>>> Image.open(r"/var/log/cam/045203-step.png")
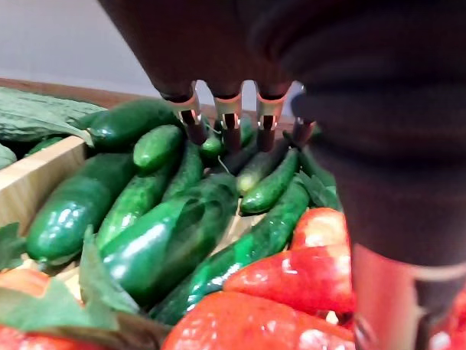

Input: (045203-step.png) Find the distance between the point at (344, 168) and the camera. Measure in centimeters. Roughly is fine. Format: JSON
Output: {"answer_cm": 6}
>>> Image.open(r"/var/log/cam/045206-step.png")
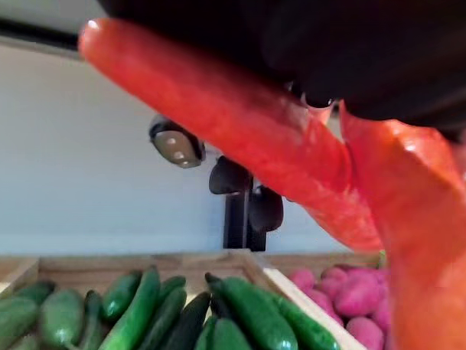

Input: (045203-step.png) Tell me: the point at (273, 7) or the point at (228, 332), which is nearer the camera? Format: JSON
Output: {"answer": "point at (273, 7)"}
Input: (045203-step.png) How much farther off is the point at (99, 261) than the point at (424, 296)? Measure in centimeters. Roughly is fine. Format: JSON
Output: {"answer_cm": 7}
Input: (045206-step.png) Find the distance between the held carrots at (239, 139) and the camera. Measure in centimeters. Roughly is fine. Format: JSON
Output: {"answer_cm": 7}
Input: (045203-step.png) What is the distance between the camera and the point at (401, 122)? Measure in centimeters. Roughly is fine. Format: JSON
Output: {"answer_cm": 5}
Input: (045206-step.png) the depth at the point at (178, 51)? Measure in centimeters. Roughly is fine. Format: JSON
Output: {"answer_cm": 7}
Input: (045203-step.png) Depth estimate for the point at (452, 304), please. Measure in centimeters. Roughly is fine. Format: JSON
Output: {"answer_cm": 6}
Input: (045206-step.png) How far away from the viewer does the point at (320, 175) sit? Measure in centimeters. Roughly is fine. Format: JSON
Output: {"answer_cm": 8}
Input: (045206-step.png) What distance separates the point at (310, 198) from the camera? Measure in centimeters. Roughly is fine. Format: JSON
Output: {"answer_cm": 9}
